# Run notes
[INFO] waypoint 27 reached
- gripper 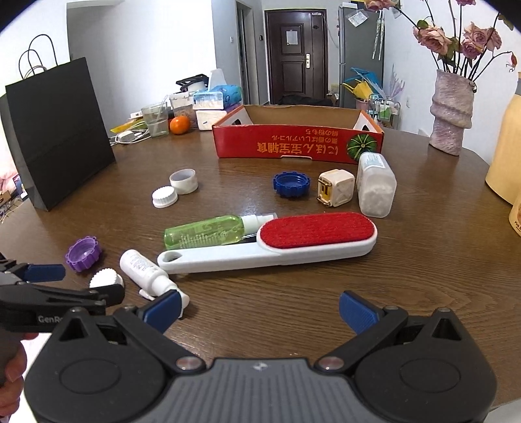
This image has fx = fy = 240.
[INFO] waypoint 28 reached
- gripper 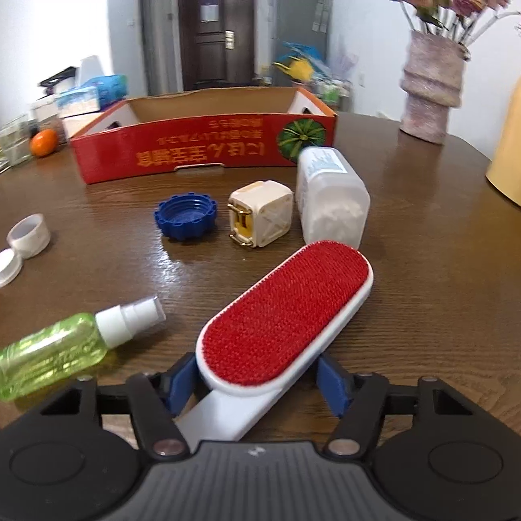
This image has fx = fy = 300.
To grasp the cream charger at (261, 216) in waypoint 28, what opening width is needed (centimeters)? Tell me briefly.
5.2 cm or so.
